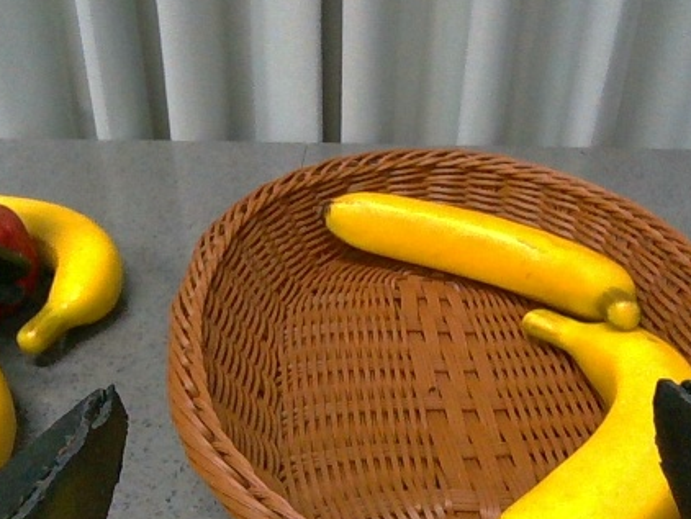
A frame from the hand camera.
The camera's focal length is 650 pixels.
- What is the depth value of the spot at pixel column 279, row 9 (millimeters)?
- Looks like 596 mm.
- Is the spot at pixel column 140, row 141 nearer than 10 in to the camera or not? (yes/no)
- no
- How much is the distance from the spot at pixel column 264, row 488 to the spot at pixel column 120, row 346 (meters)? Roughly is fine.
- 0.19 m or so.
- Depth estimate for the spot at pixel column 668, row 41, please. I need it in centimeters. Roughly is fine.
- Around 64 cm.
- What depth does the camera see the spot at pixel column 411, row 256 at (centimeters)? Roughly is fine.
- Looks like 40 cm.
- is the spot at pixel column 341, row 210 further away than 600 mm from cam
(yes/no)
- no
